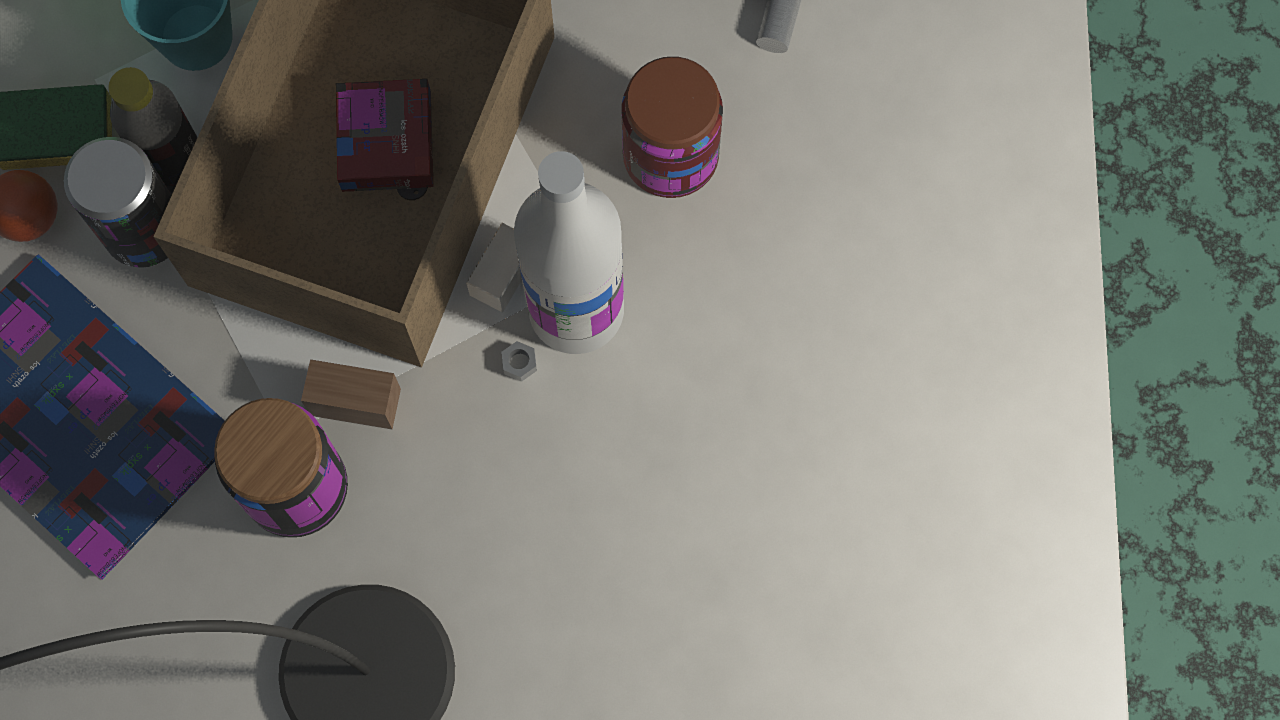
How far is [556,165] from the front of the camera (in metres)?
1.378

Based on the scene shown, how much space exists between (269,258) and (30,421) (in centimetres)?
22.4

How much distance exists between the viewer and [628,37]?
5.675 feet

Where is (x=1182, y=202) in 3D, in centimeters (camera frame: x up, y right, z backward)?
(19.3, 66.5, -257.4)

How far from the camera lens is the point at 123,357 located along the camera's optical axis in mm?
1648

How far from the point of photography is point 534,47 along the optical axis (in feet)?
5.454

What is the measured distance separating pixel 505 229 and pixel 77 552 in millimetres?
411

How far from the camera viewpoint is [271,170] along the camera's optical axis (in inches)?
66.75

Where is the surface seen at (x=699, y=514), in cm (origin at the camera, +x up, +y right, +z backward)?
(-11.9, 4.6, -162.1)

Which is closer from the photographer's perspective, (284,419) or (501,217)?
(284,419)

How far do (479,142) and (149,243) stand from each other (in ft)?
0.901

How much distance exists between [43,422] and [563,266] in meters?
0.458

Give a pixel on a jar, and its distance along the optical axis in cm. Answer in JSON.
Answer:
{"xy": [671, 127], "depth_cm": 158.3}

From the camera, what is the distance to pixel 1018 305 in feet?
5.465

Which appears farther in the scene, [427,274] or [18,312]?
[18,312]

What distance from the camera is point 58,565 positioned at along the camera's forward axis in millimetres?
1613

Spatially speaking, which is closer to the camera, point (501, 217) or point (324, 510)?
point (324, 510)

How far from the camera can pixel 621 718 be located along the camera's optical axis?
1.579 metres

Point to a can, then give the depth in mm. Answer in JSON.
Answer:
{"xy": [119, 198], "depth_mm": 1563}
